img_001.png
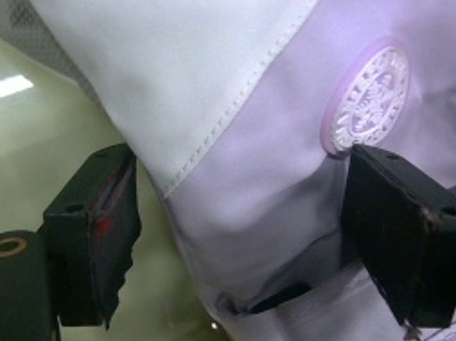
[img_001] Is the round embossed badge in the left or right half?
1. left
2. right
2.
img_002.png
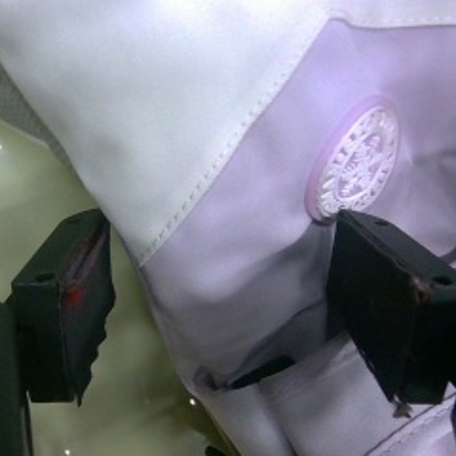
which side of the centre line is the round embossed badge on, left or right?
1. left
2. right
2.
